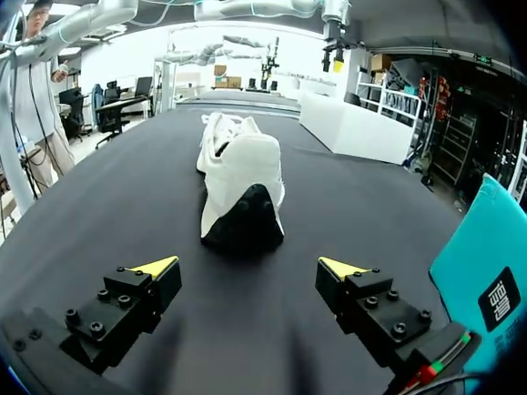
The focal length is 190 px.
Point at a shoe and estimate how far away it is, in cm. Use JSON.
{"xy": [238, 160], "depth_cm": 15.2}
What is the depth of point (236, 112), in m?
0.875
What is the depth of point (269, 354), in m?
0.105
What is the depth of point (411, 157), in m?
2.312
